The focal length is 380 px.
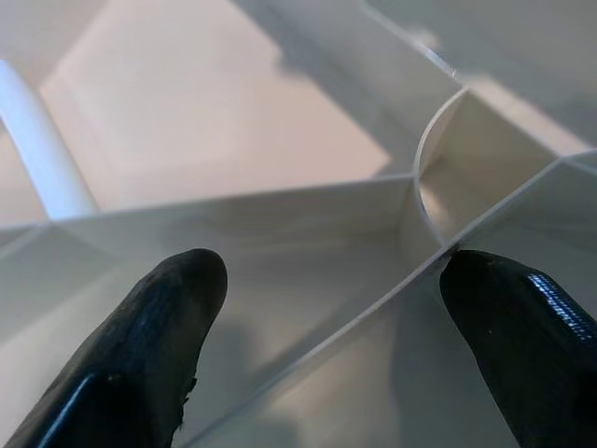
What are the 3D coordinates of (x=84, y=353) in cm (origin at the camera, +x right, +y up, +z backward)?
(-3.5, -2.1, -5.9)

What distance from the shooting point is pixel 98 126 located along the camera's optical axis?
15.9 cm

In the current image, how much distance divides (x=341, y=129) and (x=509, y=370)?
9.7 centimetres

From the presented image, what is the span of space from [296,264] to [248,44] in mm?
107

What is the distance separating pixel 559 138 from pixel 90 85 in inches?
7.37

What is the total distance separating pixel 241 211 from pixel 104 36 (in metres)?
0.133

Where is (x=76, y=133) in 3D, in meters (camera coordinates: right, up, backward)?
(-0.094, 0.036, -0.157)

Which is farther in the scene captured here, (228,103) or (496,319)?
(228,103)

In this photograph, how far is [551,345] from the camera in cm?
6.3

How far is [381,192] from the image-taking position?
0.118m

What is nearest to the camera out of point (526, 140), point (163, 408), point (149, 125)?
point (163, 408)

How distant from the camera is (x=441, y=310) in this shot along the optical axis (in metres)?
0.099

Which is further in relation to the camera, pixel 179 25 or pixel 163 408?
pixel 179 25

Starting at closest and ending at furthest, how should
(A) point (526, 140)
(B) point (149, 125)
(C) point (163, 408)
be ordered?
(C) point (163, 408) → (A) point (526, 140) → (B) point (149, 125)

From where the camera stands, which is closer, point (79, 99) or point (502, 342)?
point (502, 342)

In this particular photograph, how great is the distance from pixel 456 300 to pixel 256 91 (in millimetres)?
113

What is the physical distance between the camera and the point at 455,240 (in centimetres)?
9.9

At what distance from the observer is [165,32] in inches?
6.99

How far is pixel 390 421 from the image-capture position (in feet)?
0.310

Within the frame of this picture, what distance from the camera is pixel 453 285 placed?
0.095 m

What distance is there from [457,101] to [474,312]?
69mm

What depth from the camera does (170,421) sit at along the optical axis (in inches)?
2.65

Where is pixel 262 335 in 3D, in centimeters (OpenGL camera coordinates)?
(-1.1, -3.1, -10.5)
